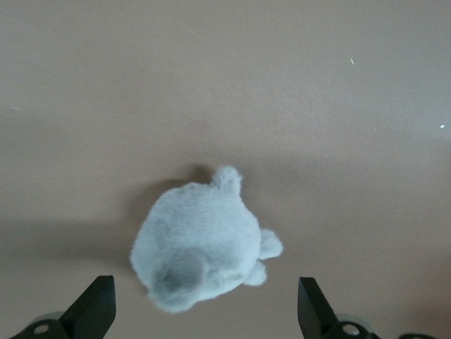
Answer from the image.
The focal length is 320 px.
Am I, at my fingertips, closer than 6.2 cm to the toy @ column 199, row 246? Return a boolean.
True

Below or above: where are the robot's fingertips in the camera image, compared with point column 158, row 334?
Above

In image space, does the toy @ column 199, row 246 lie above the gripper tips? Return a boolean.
True

